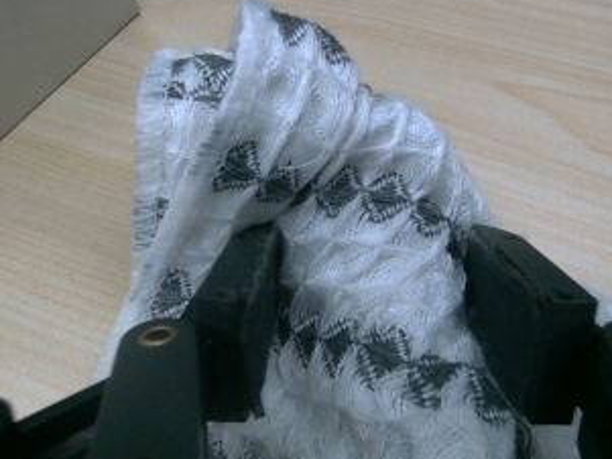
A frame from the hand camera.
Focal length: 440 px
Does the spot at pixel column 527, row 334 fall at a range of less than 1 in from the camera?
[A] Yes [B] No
[B] No
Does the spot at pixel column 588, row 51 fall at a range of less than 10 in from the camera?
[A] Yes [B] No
[A] Yes
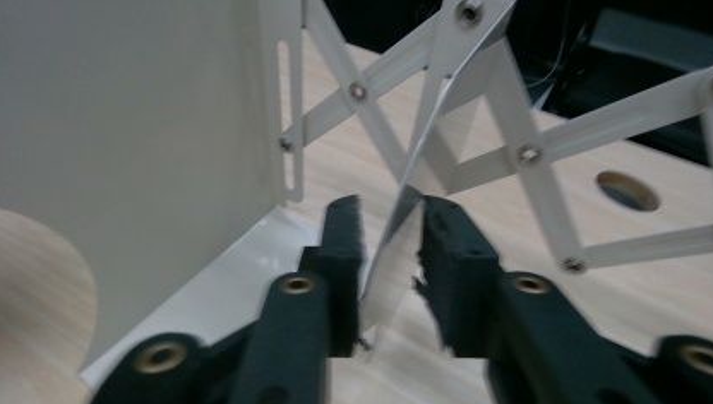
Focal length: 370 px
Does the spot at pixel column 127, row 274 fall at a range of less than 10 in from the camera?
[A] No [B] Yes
[B] Yes
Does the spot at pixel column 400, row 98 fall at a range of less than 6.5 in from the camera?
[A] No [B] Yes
[A] No
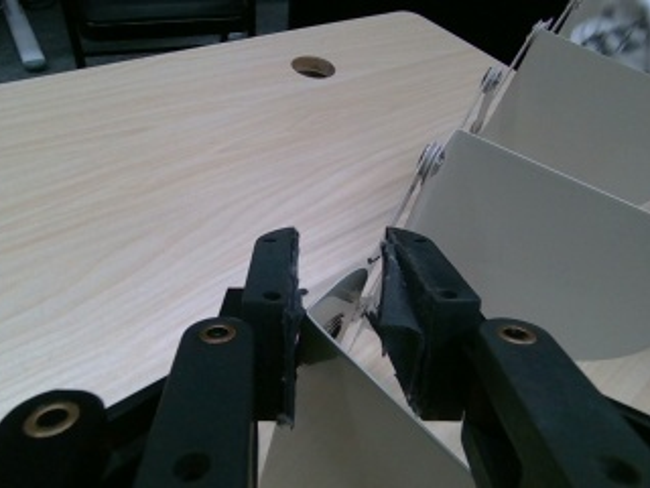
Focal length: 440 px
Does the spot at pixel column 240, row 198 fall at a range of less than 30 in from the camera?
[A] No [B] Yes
[B] Yes
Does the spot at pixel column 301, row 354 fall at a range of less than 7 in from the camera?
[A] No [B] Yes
[B] Yes
